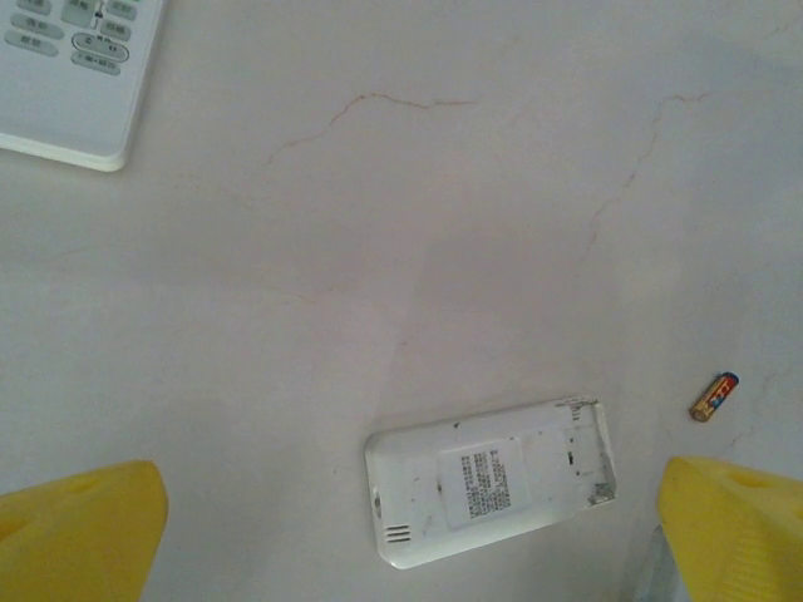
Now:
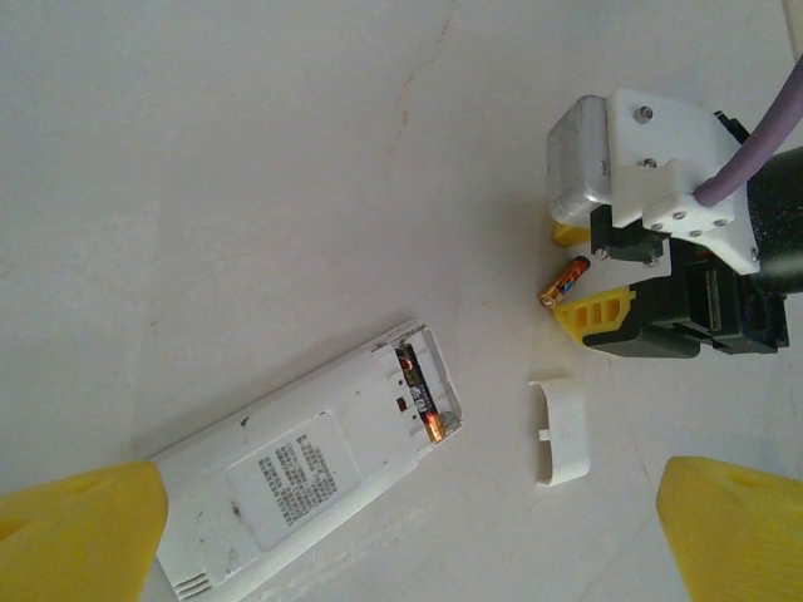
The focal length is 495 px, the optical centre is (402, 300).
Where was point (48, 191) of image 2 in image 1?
[364, 242]
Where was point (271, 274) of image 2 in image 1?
[484, 329]
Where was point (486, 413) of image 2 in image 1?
[636, 498]
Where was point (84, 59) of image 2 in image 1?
[400, 170]
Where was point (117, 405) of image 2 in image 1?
[371, 391]
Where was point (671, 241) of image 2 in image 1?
moved
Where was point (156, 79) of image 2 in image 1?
[436, 187]
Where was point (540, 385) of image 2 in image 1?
hidden
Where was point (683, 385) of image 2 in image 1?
out of view
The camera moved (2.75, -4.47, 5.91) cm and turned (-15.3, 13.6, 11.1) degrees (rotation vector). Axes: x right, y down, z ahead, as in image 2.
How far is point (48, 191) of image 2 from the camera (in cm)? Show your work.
In image 1: (364, 242)
Lens distortion: small
With the camera's turn undone = (364, 242) rotated by (15.3, -13.6, -11.1) degrees = (208, 115)
Parallax in x = 208 - 48 = 160 px
Pixels from centre = 208 - 402 = -194 px
Depth = (focal length * move right - pixels from centre * move ahead) / parallax = (495 * 2.75 - (-194) * 5.91) / 160 = (1361.25 - (-1146.54)) / 160 = 2507.79 / 160 = 15.7 cm
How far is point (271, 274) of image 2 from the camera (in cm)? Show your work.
In image 1: (484, 329)
Lens distortion: small
With the camera's turn undone = (484, 329) rotated by (15.3, -13.6, -11.1) degrees = (357, 191)
Parallax in x = 357 - 271 = 86 px
Pixels from centre = 357 - 402 = -45 px
Depth = (focal length * move right - pixels from centre * move ahead) / parallax = (495 * 2.75 - (-45) * 5.91) / 86 = (1361.25 - (-265.95)) / 86 = 1627.2 / 86 = 18.9 cm
